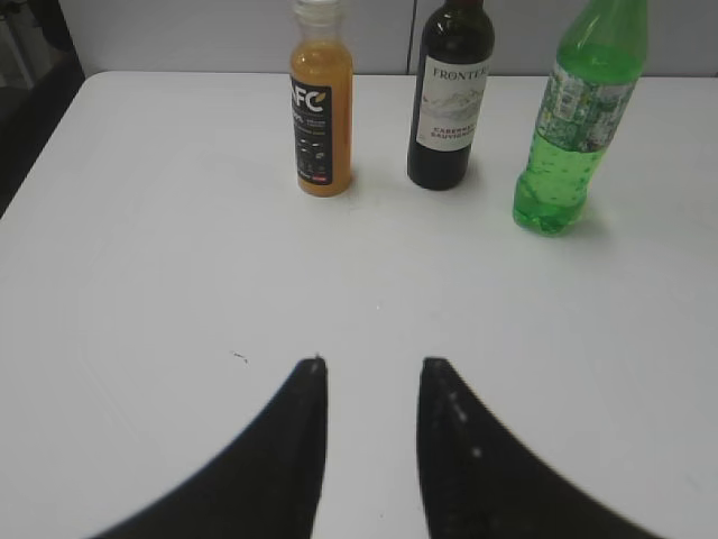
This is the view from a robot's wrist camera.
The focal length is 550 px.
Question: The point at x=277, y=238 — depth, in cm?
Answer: Approx. 49.2 cm

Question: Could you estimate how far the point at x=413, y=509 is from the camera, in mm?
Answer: Approx. 337 mm

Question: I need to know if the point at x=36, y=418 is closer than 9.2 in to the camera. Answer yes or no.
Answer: No

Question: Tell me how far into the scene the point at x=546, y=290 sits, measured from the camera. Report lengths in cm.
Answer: Approx. 46.8 cm

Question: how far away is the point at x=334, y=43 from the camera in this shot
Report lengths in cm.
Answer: Approx. 44.0 cm

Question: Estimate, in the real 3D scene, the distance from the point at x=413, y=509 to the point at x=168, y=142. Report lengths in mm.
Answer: Approx. 433 mm

